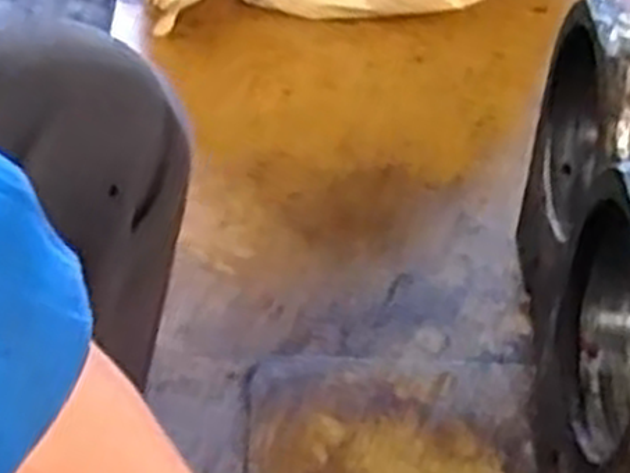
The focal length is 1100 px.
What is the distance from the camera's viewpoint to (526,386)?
1030 mm

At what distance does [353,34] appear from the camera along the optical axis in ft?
5.020

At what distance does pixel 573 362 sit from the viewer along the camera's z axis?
0.893m

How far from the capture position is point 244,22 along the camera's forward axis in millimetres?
1522

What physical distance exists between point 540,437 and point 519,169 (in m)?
0.418

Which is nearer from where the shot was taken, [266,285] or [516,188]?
[266,285]

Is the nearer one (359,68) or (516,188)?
(516,188)

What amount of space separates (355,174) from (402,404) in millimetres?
371

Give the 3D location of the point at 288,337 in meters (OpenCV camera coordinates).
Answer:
(-0.026, 0.098, 1.068)

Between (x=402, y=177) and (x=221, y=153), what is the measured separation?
210 millimetres

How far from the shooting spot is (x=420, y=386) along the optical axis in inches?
40.34

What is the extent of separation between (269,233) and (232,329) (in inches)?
6.24

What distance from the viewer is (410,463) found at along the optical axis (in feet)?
3.108

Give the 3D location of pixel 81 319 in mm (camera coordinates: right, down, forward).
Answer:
(-75, 27, 356)

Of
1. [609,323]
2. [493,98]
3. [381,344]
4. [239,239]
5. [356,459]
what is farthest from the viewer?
[493,98]

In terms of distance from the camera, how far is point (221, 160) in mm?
1256

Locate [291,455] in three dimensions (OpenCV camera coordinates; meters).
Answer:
(-0.020, 0.189, 0.942)

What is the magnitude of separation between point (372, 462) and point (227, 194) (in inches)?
15.61

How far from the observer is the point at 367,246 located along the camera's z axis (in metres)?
1.192

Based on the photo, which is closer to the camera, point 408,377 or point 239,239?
point 408,377

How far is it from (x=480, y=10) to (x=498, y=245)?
48.2 cm

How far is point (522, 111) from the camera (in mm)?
1335

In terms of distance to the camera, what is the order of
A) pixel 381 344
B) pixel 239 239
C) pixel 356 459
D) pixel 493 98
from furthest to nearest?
pixel 493 98
pixel 239 239
pixel 381 344
pixel 356 459
